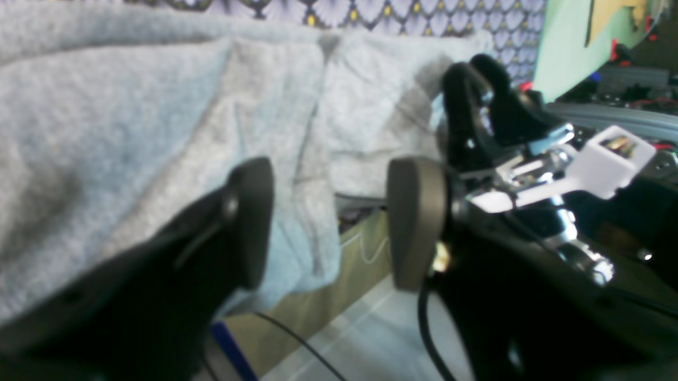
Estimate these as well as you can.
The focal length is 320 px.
In camera coordinates, the spot at [122, 189] has a depth of 0.150 meters.
The distance separating the spot at [329, 64] and the spot at [15, 162] is roughly 0.167 meters.
Checking the spot at [329, 64] against the spot at [54, 337], the farther from the camera turns out to be the spot at [329, 64].
The spot at [179, 345] has a depth from the camera of 0.073 meters.
In camera coordinates, the spot at [119, 175] has a depth of 0.147 meters.
Depth-wise, of the spot at [15, 162] and the spot at [524, 124], the nearer is the spot at [15, 162].
The direct distance between the spot at [122, 189] and the spot at [54, 337] works out to 0.121 meters.
